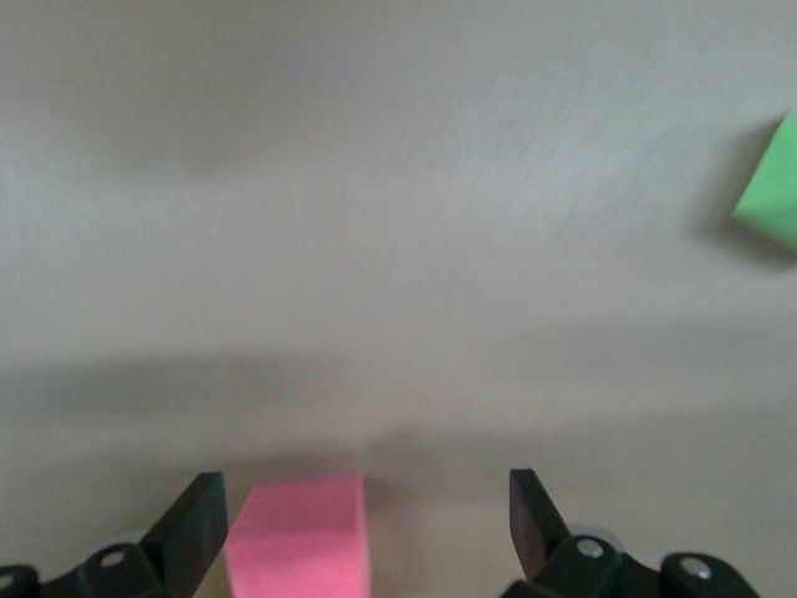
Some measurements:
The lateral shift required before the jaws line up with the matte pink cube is three centimetres left.
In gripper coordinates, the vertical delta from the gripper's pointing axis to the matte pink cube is five centimetres down.
